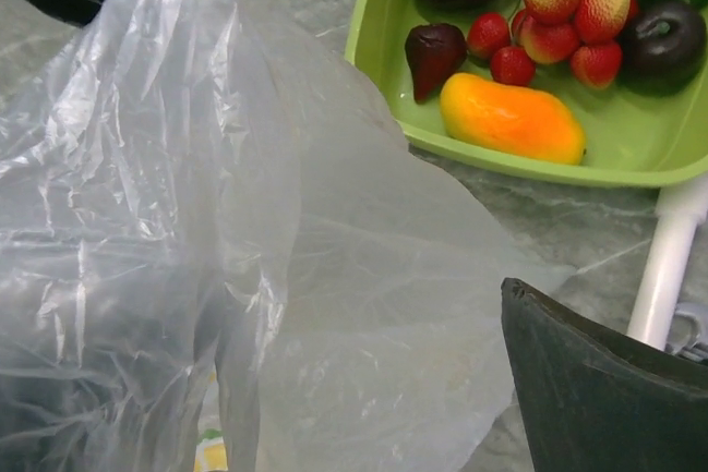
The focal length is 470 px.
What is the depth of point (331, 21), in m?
0.451
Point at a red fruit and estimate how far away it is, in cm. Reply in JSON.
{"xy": [513, 67], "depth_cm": 38.0}
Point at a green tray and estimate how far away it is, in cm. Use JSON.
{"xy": [660, 137], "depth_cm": 37.8}
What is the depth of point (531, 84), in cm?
40.7
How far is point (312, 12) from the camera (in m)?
0.456
